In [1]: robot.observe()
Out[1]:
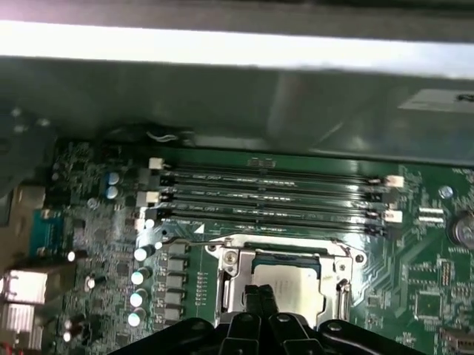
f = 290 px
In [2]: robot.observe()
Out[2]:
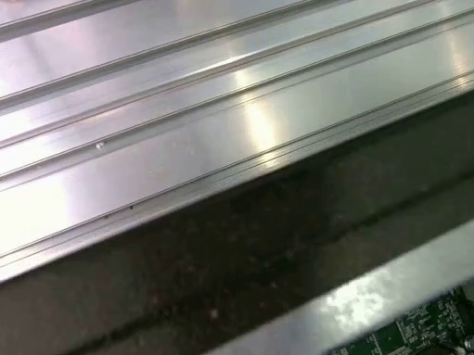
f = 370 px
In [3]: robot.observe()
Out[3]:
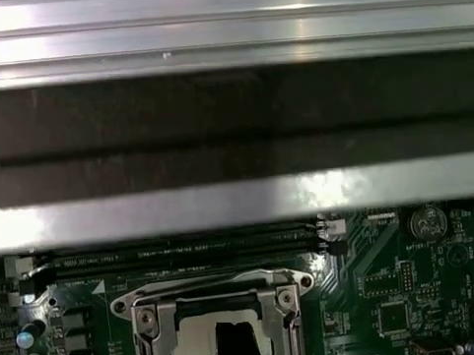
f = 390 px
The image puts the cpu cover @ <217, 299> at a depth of 19 centimeters.
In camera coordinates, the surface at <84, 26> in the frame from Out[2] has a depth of 20 centimeters.
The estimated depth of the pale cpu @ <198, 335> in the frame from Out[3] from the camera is 19 centimeters.
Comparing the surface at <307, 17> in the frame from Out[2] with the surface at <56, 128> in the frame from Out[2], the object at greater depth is the surface at <307, 17> in the frame from Out[2].
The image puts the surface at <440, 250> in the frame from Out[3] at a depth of 22 centimeters.
